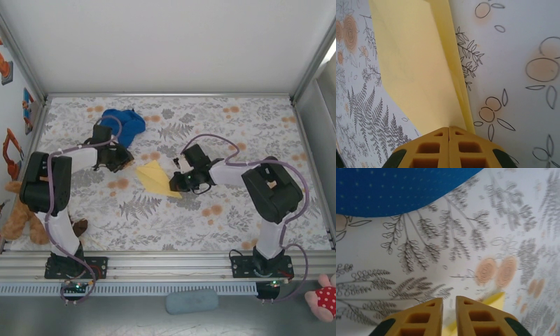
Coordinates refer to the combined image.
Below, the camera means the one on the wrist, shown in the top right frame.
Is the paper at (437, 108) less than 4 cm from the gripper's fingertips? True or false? true
